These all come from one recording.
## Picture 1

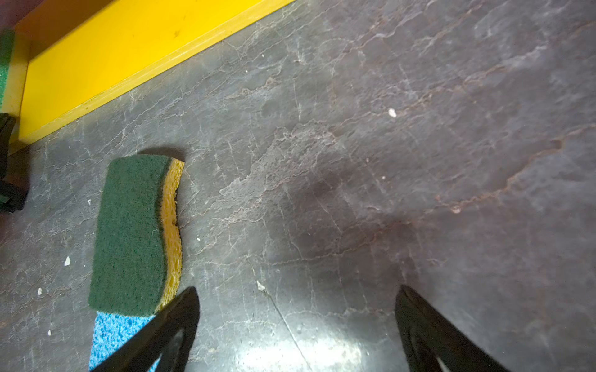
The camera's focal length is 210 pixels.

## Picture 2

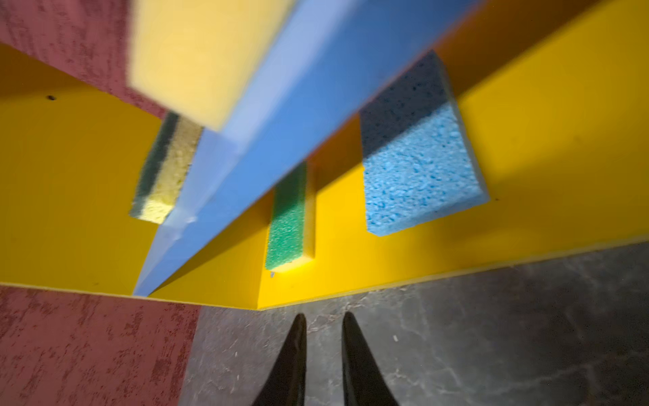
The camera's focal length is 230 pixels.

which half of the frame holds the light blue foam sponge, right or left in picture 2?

right

